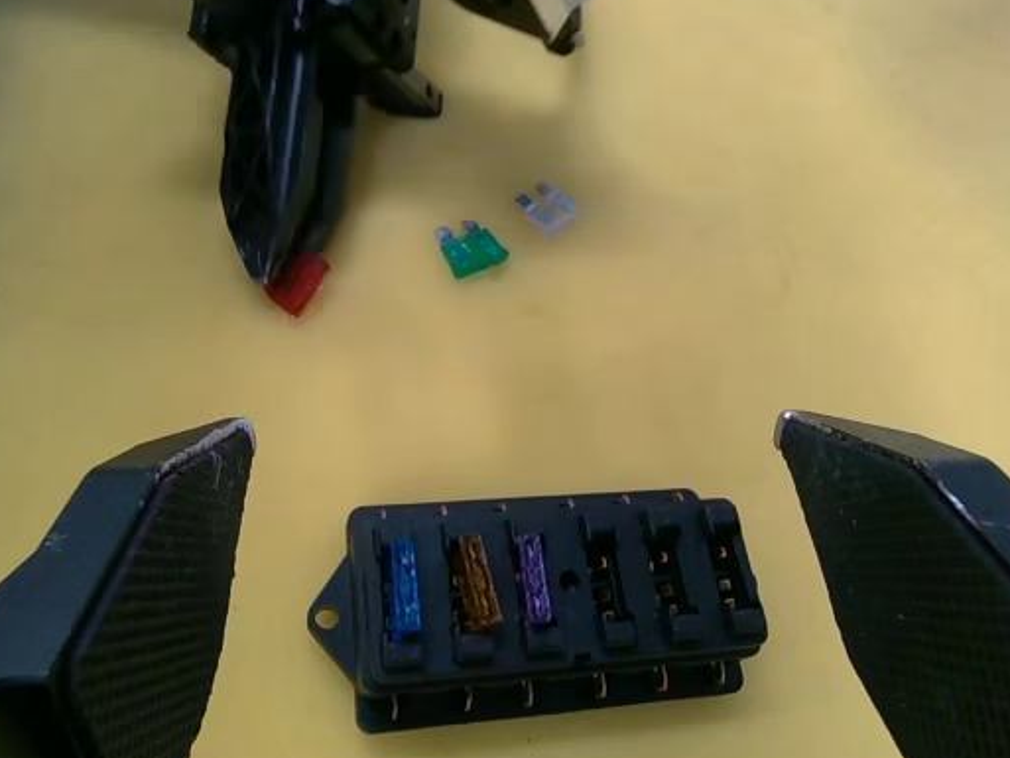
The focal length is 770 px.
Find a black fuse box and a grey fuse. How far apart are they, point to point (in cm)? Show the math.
Black fuse box: at (569, 627), depth ≈ 16.6 cm
Grey fuse: at (550, 207), depth ≈ 25.7 cm
Difference across the image ≈ 11.1 cm
Depth difference = 25.7 − 16.6 = 9.1 cm
Total distance = √(difference across the image² + depth difference²) = √(11.1² + 9.1²) = 14.4 cm
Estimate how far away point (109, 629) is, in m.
0.06
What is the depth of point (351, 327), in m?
0.22
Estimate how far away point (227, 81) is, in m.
0.25
